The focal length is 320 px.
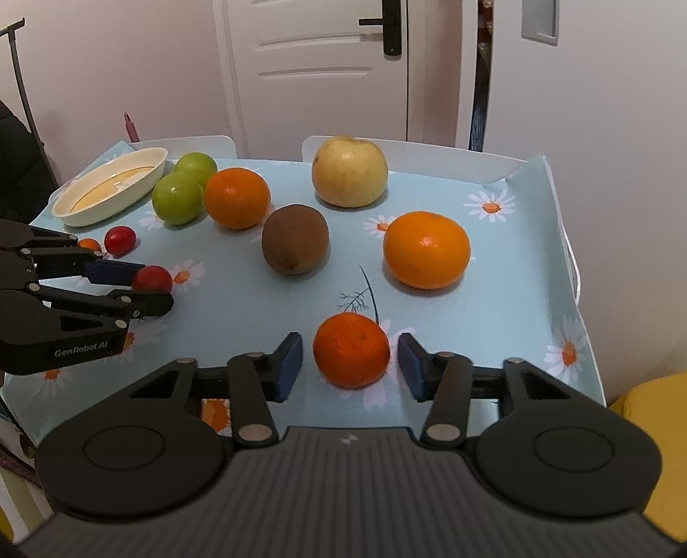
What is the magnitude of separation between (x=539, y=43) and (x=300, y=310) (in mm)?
383

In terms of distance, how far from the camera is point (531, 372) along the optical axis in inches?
3.03

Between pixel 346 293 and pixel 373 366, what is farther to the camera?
pixel 346 293

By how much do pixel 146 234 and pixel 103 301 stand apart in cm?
17.5

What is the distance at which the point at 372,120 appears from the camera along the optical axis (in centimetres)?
116.9

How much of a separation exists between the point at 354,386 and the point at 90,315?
14.3cm

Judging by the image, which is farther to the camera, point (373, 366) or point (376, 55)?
point (376, 55)

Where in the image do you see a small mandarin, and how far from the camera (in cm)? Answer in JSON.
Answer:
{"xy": [351, 350], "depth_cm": 14.9}

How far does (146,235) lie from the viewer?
0.948 feet

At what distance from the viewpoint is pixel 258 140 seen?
138.8cm

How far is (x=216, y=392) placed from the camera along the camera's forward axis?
8.6 centimetres

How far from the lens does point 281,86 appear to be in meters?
1.180

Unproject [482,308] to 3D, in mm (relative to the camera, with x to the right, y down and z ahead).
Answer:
(90, 30, 198)

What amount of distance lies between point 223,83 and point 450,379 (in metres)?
1.544

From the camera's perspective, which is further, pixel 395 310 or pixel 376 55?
pixel 376 55

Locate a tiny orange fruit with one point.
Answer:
(89, 245)

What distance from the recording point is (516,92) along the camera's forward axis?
0.304 m

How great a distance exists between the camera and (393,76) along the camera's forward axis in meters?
1.023

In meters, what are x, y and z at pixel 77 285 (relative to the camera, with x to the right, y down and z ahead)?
(-0.264, 0.022, 0.230)
